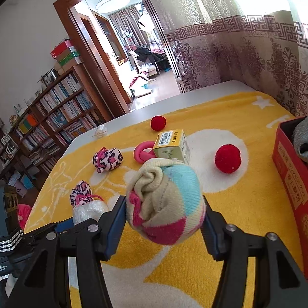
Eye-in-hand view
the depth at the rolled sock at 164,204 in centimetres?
8.7 centimetres
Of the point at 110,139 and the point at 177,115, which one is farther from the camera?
The point at 110,139
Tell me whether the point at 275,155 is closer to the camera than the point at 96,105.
Yes
